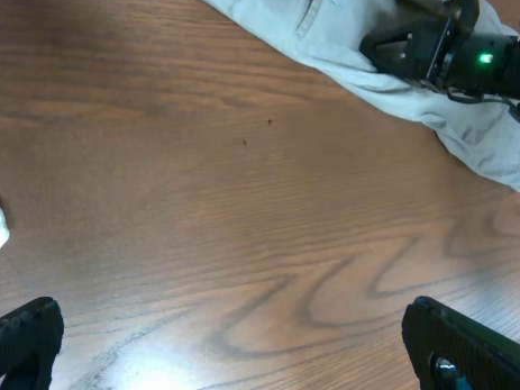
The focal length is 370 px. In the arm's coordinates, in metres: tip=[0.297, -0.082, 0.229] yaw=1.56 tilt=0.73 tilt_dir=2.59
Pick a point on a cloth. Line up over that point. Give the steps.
Cloth: at (313, 20)
Going straight down, the gripper lands at: (117, 264)
Error right in the image ≈ 0.193 m
Error up in the image ≈ 0.268 m
Image right, in the arm's axes = (cos(yaw), sin(yaw)) = (cos(1.56), sin(1.56)) = (0.011, 1.000)
Image up, in the arm's axes = (-sin(yaw), cos(yaw)) = (-1.000, 0.011)
Move = error right × image right + error up × image up = 0.193 × (0.011, 1.000) + 0.268 × (-1.000, 0.011) = (-0.266, 0.196) m
Goal = tip + move = (0.297, -0.082) + (-0.266, 0.196) = (0.031, 0.114) m
Length of the move = √((-0.266)² + 0.196²) = 0.330 m
Lined up already (within 0.02 m)? 0.330 ≥ 0.02, so no
